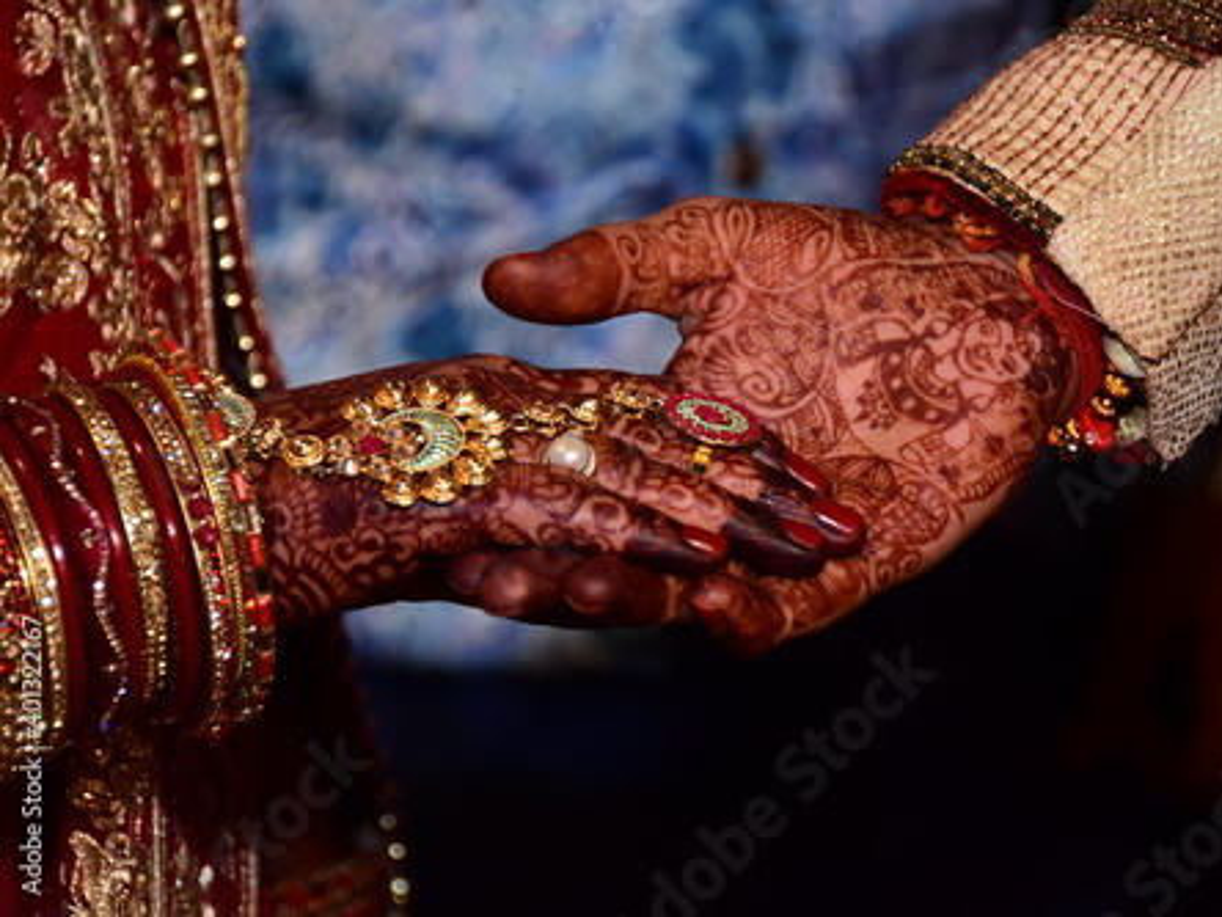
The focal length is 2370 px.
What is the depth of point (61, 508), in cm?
45.2
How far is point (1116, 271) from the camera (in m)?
0.552
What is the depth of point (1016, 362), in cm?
57.6
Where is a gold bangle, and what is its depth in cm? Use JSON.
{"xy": [229, 508], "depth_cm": 46.4}
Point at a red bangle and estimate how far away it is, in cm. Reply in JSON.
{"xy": [172, 560], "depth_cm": 45.9}
